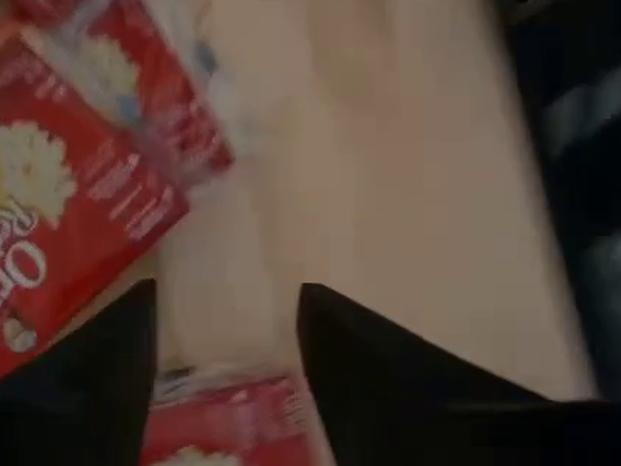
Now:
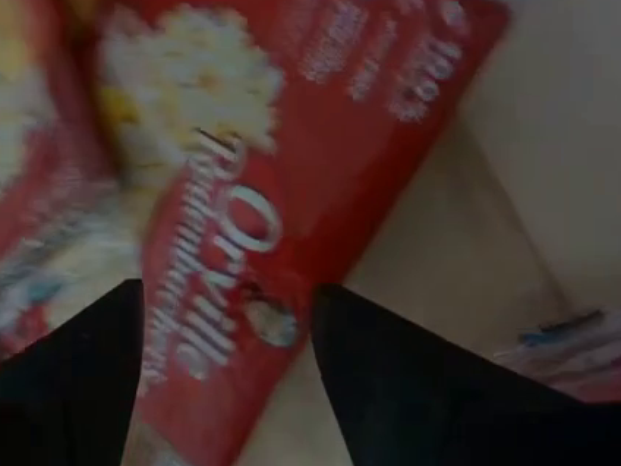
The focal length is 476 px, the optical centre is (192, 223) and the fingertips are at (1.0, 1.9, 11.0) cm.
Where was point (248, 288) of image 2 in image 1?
[9, 309]
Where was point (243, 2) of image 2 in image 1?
[70, 139]
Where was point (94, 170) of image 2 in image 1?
out of view
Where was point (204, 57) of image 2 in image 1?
[31, 156]
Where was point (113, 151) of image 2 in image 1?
out of view
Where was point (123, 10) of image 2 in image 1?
out of view
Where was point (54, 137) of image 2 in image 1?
out of view
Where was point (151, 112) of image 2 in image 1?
out of view
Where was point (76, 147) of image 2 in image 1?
out of view
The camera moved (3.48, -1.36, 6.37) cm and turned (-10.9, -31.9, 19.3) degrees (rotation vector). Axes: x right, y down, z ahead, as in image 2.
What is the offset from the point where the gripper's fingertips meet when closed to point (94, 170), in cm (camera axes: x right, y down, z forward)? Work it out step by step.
Same point in image 1: out of view, so can't triangulate
Estimated depth ~ 15.2 cm
Right of the camera = (x - centre x) * depth / focal length = (94 - 192) * 15.2 / 476 = -3.1 cm
Down from the camera = (y - centre y) * depth / focal length = (170 - 223) * 15.2 / 476 = -1.7 cm
From the fingertips = (right, down, depth) - fingertips = (-3.1, -1.7, 15.2) - (1.0, 1.9, 11.0) = (-4.1, -3.6, 4.2) cm
If I closed now, would that point be between the fingertips? no
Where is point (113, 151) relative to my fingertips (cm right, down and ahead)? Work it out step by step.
Same point in image 1: out of view, so can't triangulate
Estimated depth ~ 15.2 cm
Right of the camera = (x - centre x) * depth / focal length = (113 - 192) * 15.2 / 476 = -2.5 cm
Down from the camera = (y - centre y) * depth / focal length = (151 - 223) * 15.2 / 476 = -2.3 cm
From the fingertips = (right, down, depth) - fingertips = (-2.5, -2.3, 15.2) - (1.0, 1.9, 11.0) = (-3.5, -4.2, 4.2) cm
If I closed now, would that point be between the fingertips? no
